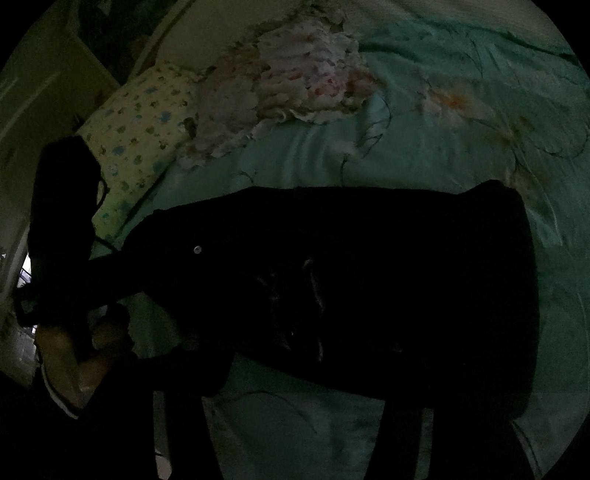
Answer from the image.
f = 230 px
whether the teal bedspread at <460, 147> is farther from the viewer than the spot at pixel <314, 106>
nope

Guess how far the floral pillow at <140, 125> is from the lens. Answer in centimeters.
Around 43.8 centimeters.

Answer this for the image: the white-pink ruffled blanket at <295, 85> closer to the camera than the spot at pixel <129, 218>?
yep

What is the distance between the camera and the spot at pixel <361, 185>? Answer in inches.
Estimated at 7.7 inches.

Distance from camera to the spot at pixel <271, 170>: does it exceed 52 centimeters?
nope

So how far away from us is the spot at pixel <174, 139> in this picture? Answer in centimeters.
Roughly 48.3 centimeters.

